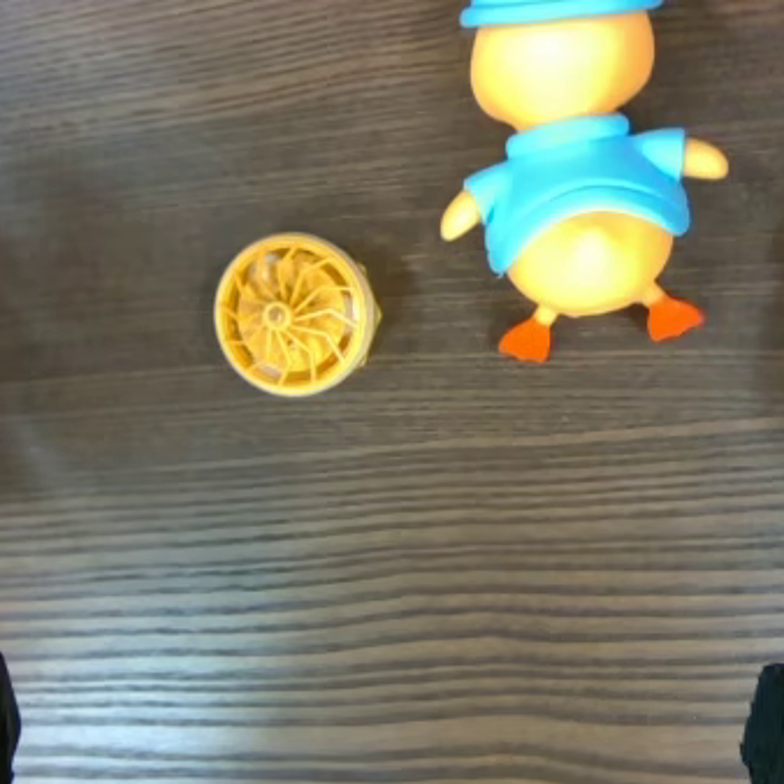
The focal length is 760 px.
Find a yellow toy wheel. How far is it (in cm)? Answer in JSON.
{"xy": [295, 300], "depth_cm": 23.7}
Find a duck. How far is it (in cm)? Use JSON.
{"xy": [578, 207], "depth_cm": 19.5}
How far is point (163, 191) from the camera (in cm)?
26.3
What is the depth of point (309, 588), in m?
0.28
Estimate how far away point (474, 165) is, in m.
0.25
